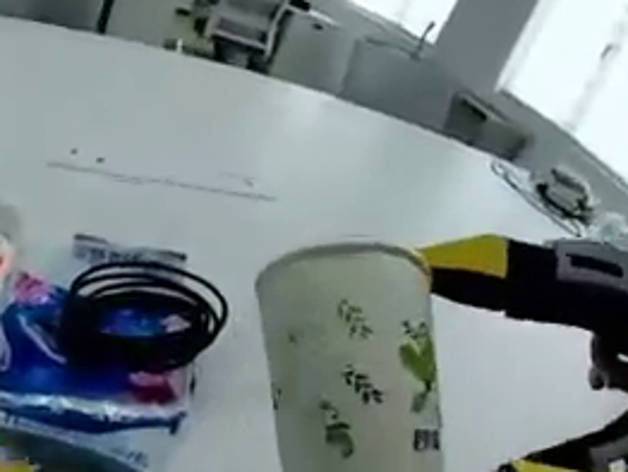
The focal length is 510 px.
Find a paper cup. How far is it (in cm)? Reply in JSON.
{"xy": [341, 305], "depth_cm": 15.1}
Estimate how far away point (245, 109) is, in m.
0.906
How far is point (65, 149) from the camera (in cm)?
54.5
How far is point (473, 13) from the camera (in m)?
2.842
